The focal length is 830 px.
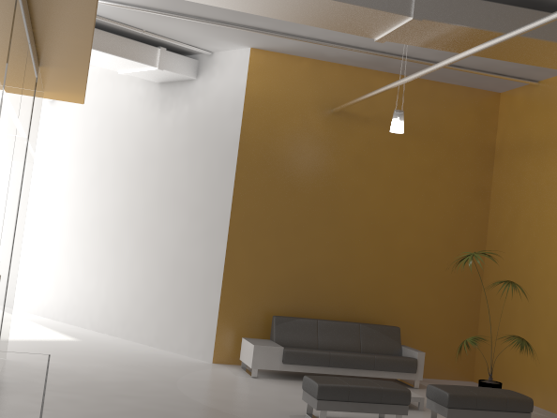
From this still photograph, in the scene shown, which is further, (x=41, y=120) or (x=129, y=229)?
(x=41, y=120)

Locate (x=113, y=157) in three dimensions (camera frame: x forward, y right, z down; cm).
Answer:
(1410, -276, -86)

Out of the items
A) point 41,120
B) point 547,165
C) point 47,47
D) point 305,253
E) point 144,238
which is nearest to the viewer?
point 47,47

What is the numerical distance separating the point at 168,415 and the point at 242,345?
3468 millimetres

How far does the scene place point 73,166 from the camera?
14998 millimetres

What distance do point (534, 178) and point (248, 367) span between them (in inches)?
190

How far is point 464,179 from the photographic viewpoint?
41.6ft

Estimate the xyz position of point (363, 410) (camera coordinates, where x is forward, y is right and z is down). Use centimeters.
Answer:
(837, 85, 201)

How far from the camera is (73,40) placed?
7299 millimetres

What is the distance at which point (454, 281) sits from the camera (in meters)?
12.6

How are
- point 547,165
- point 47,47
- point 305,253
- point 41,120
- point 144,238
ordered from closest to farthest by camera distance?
point 47,47 → point 547,165 → point 305,253 → point 144,238 → point 41,120

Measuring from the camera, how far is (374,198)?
12.3 meters

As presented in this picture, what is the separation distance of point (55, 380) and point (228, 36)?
16.7 ft

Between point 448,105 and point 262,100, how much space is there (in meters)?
2.94

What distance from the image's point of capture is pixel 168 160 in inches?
512

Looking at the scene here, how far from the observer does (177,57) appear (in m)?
12.5

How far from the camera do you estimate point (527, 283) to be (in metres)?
11.5

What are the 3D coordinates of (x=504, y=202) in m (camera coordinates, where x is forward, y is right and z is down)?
(12.34, 3.40, -0.09)

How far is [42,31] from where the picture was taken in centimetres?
708

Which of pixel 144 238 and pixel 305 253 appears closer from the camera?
pixel 305 253

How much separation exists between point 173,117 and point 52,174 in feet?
11.9

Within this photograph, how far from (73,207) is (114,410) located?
24.3 ft

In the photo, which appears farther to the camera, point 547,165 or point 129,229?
point 129,229
